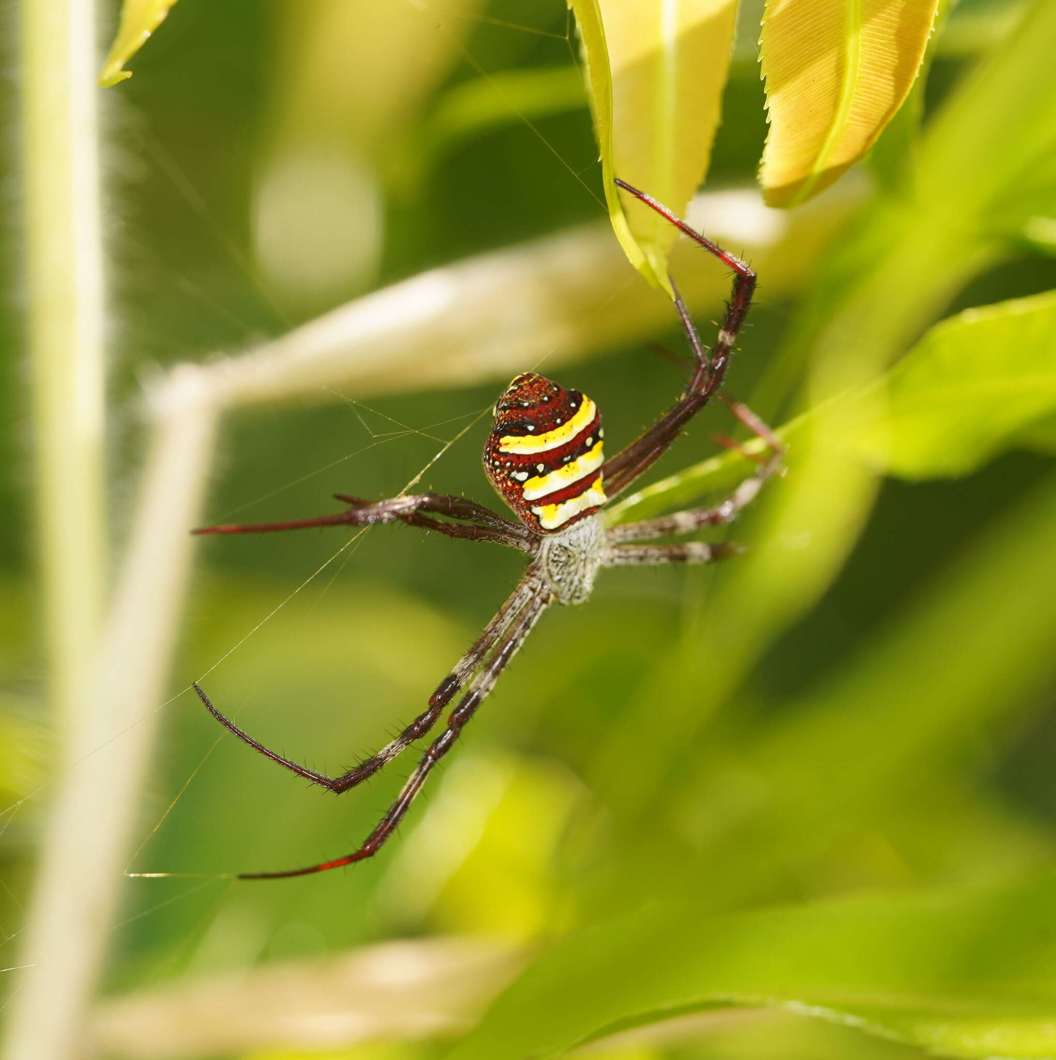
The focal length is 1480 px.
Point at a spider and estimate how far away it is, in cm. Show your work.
Location: (544, 530)
Opposite edges: (241, 874), (750, 270)
Size in pixels = √((750 − 241)² + (874 − 270)²) = 790 px
True size ≈ 4.9 cm
Depth = focal length × true size / size in pixels = 1480 × 4.9 / 790 = 9.2 cm
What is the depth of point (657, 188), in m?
0.07
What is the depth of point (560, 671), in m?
0.11
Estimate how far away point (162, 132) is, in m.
0.10
